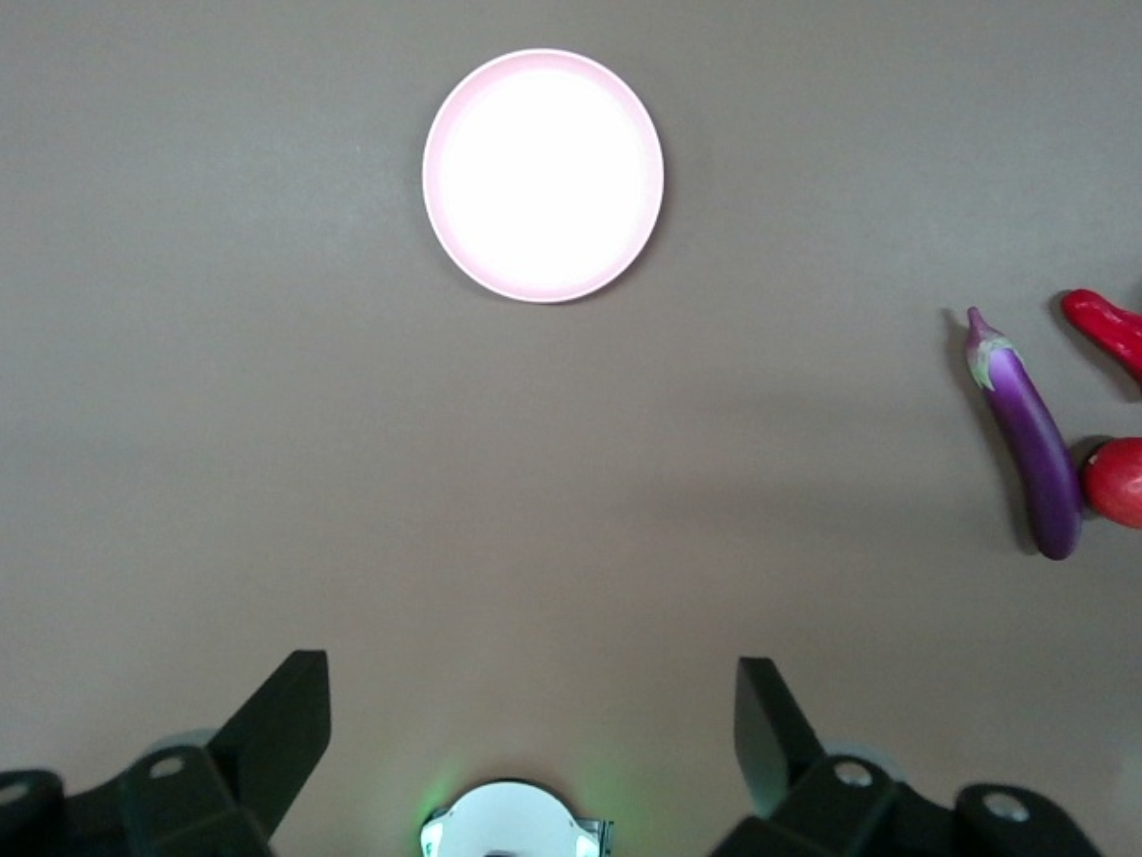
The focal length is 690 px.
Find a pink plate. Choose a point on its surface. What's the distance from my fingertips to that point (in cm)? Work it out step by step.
Where the fingertips would meet: at (533, 697), depth: about 16.4 cm
Pink plate: at (545, 175), depth: about 58.2 cm
Ahead = object depth - fingertip depth = 58.2 - 16.4 = 41.8 cm
Right of the fingertips: about -1.6 cm
Down from the fingertips: about -28.2 cm
Distance = sqrt(ahead^2 + right^2 + down^2) = sqrt(41.8^2 + (-1.6)^2 + (-28.2)^2) = 50.4 cm
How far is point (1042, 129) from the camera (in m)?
0.572
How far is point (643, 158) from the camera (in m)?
0.568
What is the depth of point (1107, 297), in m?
0.602
